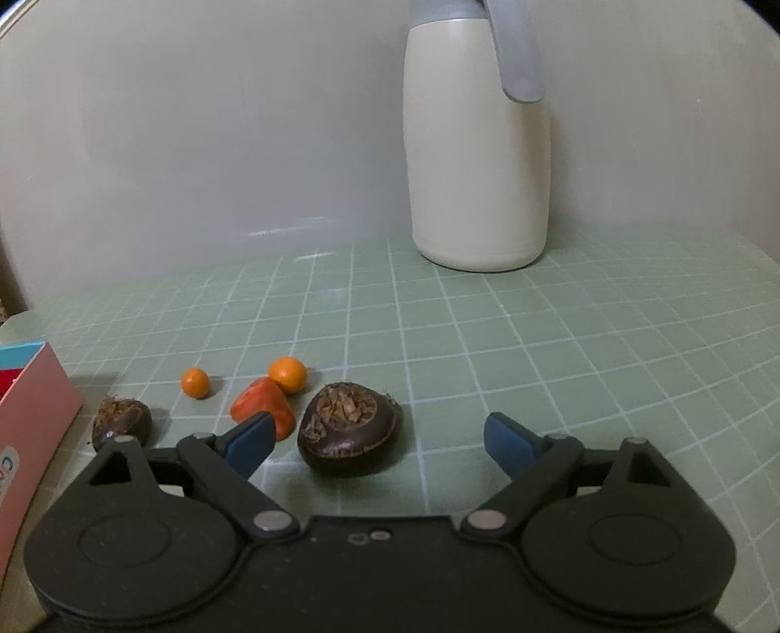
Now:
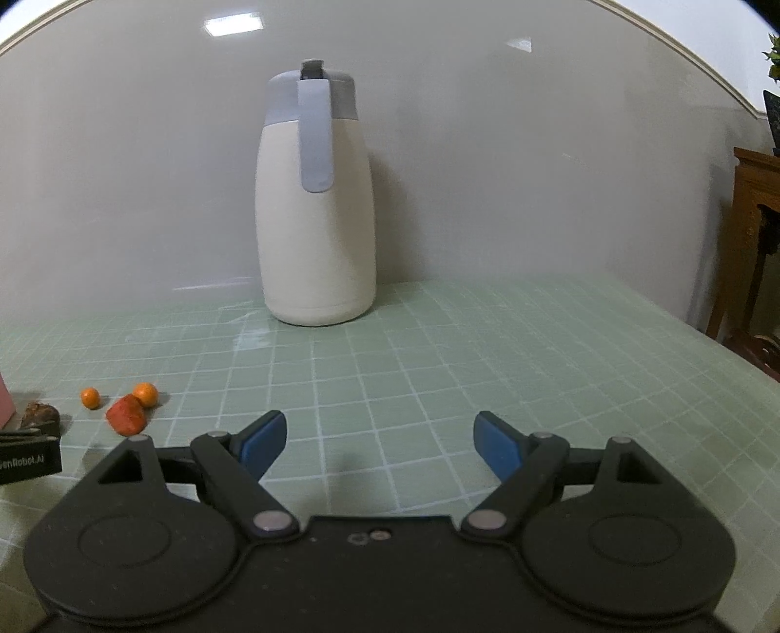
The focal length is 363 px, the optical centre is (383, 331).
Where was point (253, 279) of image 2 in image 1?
[382, 216]
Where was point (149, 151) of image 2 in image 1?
[240, 70]
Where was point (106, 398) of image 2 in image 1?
[218, 381]
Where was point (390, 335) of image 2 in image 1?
[579, 287]
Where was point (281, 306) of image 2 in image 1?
[438, 249]
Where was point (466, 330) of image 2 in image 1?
[650, 285]
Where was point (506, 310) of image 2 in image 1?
[672, 264]
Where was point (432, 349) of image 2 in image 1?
[630, 307]
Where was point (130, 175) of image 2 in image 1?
[216, 99]
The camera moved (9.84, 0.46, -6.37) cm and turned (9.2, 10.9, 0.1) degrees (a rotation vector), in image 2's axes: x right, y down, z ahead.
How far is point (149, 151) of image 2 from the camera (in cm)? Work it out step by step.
In image 1: (240, 70)
Lens distortion: too large to triangulate
Depth by eye ~ 36.5 cm
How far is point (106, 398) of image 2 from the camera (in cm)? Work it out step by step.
In image 1: (218, 381)
Lens distortion: too large to triangulate
Depth by eye ~ 24.6 cm
